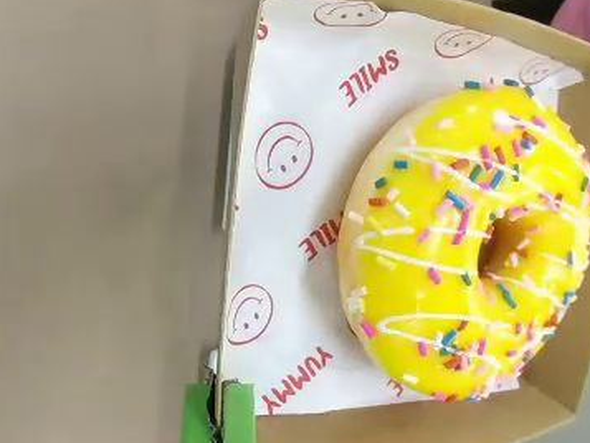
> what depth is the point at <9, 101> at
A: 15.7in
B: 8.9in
A
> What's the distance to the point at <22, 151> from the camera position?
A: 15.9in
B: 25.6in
A
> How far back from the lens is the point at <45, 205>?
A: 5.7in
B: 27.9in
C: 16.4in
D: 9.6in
C
